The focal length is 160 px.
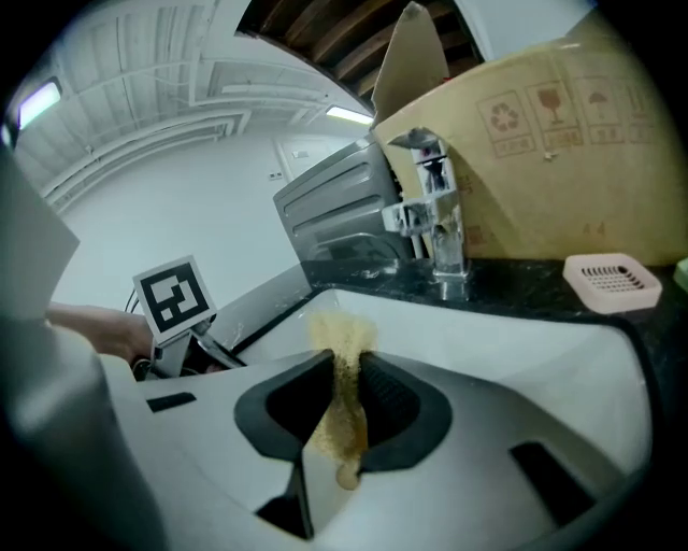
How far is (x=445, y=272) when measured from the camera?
0.199m

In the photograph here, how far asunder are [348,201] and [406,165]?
276 mm

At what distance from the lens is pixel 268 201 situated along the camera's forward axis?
199.6 centimetres

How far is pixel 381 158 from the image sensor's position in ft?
1.189

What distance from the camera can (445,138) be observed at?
0.148 meters

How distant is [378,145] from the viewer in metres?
0.348

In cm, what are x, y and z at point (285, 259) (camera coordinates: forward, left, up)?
(220.2, 85.3, 17.5)

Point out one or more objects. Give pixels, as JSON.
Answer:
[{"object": "cardboard box", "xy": [559, 141]}]

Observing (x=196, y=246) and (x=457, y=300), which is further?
(x=196, y=246)

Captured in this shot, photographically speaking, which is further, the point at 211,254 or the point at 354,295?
the point at 211,254

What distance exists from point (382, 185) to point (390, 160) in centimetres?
17.0

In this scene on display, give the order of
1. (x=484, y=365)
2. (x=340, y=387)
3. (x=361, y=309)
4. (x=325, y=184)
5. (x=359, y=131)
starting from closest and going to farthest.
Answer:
1. (x=340, y=387)
2. (x=484, y=365)
3. (x=361, y=309)
4. (x=325, y=184)
5. (x=359, y=131)

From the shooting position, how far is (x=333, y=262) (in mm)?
464

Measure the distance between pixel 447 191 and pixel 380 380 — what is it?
18.8cm

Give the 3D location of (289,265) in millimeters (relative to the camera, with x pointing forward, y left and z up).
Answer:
(2242, 803, 101)

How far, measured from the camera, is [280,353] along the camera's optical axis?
252mm

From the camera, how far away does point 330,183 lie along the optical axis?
1.522ft

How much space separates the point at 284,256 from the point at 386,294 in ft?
7.152
